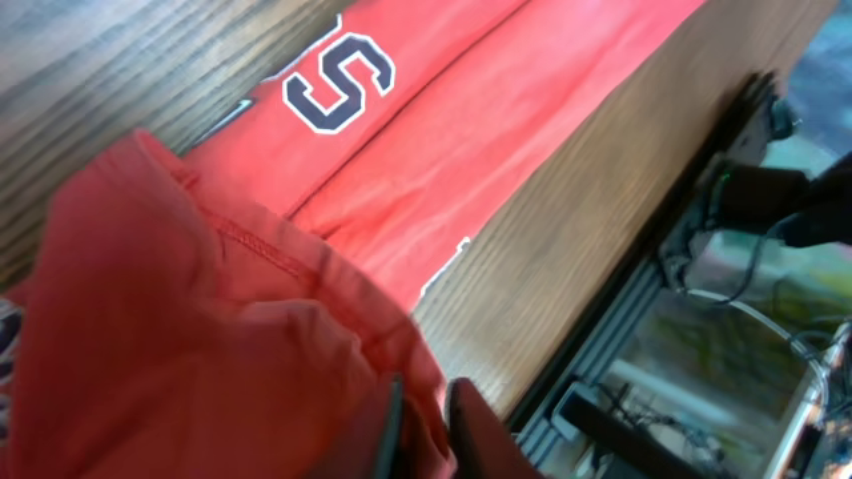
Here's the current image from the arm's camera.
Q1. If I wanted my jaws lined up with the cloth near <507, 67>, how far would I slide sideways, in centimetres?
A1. 4.6 cm to the right

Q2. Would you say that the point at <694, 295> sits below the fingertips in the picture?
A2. no

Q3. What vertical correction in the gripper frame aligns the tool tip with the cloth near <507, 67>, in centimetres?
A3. 5.3 cm up

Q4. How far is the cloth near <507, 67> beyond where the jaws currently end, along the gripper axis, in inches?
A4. around 7.7 in

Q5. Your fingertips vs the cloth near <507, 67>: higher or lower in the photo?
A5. lower

